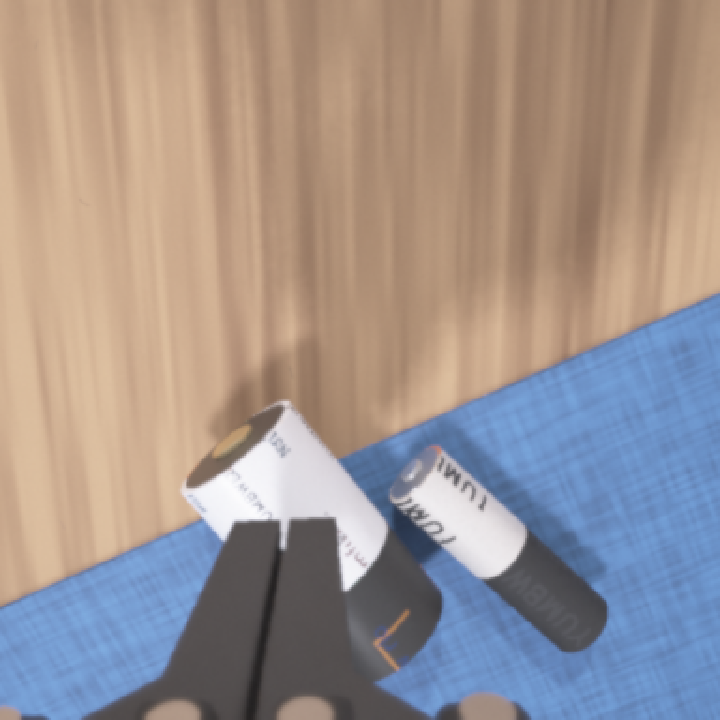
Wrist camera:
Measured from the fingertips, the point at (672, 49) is five inches away.
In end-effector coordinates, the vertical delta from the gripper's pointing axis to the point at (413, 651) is one inch down.
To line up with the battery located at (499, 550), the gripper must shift right.
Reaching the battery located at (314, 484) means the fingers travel zero inches to the right, zero inches up and one inch forward.
